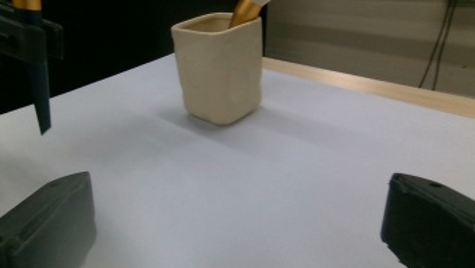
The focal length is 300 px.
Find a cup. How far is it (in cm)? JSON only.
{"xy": [217, 49], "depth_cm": 30.3}
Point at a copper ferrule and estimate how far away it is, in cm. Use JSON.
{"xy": [245, 13], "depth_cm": 31.8}
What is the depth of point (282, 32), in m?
1.573
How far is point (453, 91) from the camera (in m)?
1.215
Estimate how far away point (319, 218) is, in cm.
23.3
